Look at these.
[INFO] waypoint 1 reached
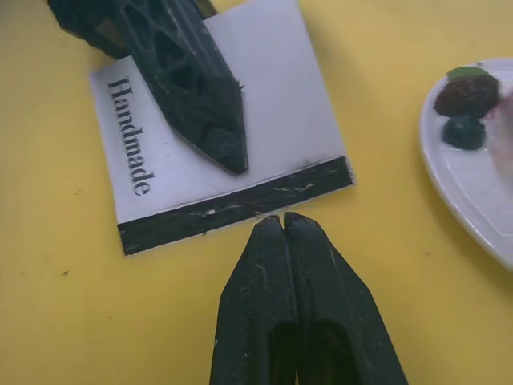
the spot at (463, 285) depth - 102 millimetres
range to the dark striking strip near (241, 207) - 108 millimetres
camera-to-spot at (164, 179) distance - 111 millimetres
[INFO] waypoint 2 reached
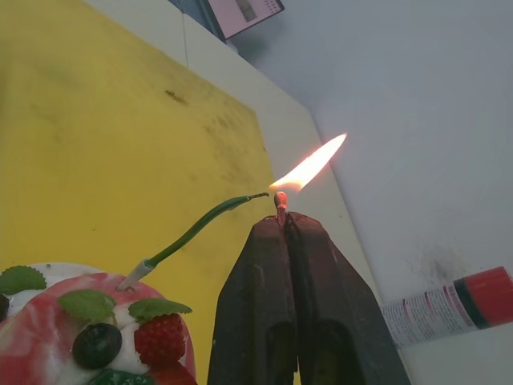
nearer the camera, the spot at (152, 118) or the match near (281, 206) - the match near (281, 206)
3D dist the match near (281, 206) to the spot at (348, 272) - 39 millimetres
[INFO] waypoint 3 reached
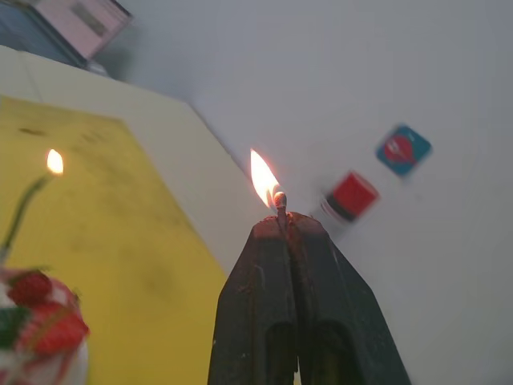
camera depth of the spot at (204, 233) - 472 millimetres
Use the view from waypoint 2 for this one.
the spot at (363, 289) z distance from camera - 67 millimetres
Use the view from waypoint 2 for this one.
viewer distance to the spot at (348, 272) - 70 millimetres
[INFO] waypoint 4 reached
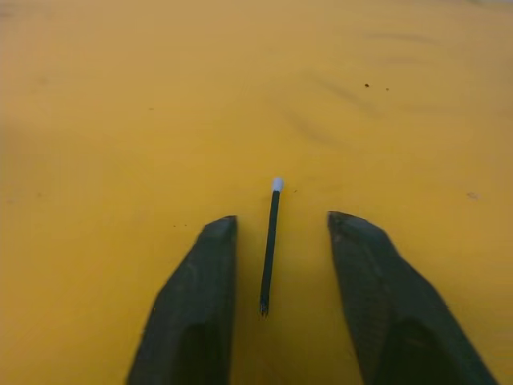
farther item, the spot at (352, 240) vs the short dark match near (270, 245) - the short dark match near (270, 245)
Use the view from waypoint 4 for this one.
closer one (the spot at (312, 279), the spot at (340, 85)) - the spot at (312, 279)
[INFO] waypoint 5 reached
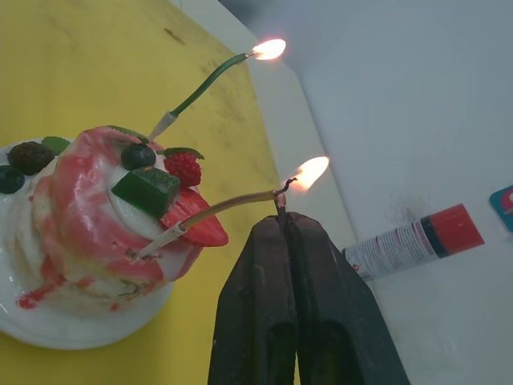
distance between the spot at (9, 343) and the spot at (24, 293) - 25 millimetres
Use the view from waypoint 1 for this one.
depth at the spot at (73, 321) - 91 millimetres
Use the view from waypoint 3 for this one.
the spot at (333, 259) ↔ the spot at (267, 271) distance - 16 millimetres
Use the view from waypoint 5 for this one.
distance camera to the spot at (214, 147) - 358 millimetres
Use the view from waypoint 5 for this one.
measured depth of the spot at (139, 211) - 138 millimetres
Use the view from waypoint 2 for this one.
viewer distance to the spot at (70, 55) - 281 millimetres
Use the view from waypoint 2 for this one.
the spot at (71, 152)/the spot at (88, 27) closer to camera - the spot at (71, 152)
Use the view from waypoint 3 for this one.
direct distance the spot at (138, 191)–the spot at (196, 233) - 104 millimetres
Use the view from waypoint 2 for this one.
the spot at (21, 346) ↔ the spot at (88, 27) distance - 324 millimetres
